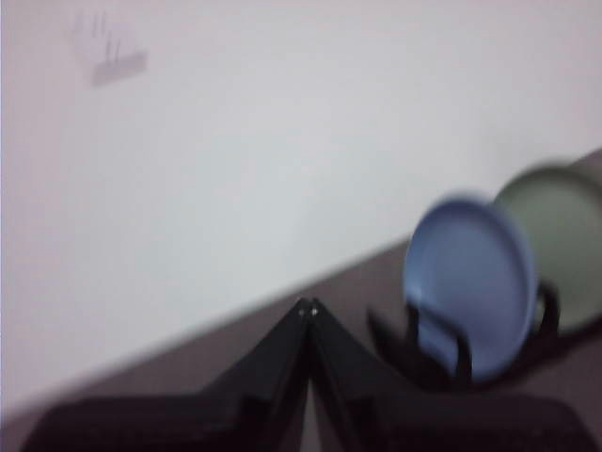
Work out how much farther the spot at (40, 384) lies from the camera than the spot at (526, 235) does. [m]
Something like 0.16m.
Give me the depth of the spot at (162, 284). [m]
Roughly 0.72m from the viewpoint.
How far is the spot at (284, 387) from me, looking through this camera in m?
It's roughly 0.09m from the lens.
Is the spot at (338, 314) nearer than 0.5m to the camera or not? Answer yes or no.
no
